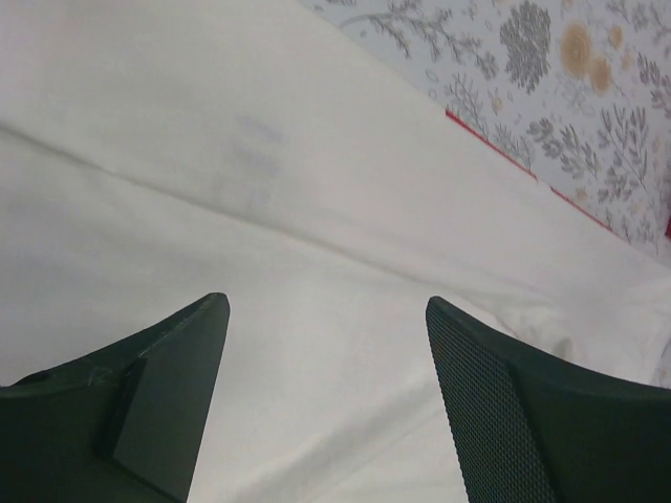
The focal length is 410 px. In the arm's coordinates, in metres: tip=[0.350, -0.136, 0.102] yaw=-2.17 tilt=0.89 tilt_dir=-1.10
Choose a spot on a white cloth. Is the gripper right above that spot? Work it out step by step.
White cloth: at (229, 151)
Where the gripper would land: (246, 271)
Error right in the picture ≈ -0.008 m
Error up in the picture ≈ 0.063 m
Picture right, in the arm's axes = (cos(yaw), sin(yaw)) = (cos(-2.17), sin(-2.17)) = (-0.564, -0.826)
Picture up, in the arm's axes = (-sin(yaw), cos(yaw)) = (0.826, -0.564)
Move = error right * picture right + error up * picture up = -0.008 * (-0.564, -0.826) + 0.063 * (0.826, -0.564) = (0.057, -0.029) m
New position = tip + move = (0.350, -0.136) + (0.057, -0.029) = (0.407, -0.165) m
Length of the move = sqrt(0.057^2 + (-0.029)^2) = 0.064 m
Lined up (within 0.02 m)? 0.064 >= 0.02, so no
